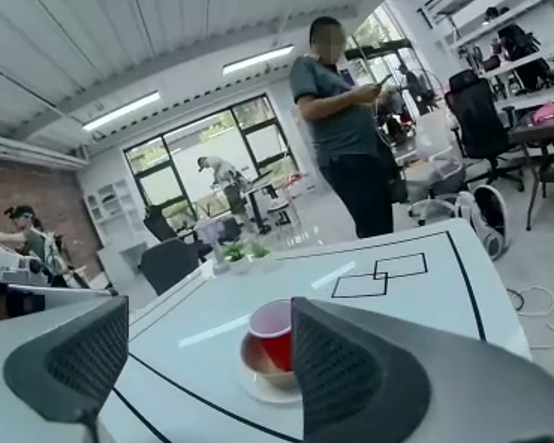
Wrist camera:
Q1. closest to cam between the spot at (273, 39) and the spot at (325, 159)?
A1. The nearer one is the spot at (325, 159).

Q2. I want the depth gap: how far behind the spot at (29, 12) is the spot at (201, 95)? A rough figure will do.
A2. Around 11 ft, I think.

Q3. How far is the spot at (132, 297) from me, looking through this camera? A rough figure will do.
A3. It's 9 ft away.

Q4. Is the spot at (262, 86) at a shallower depth than the spot at (145, 98)?
A4. nope

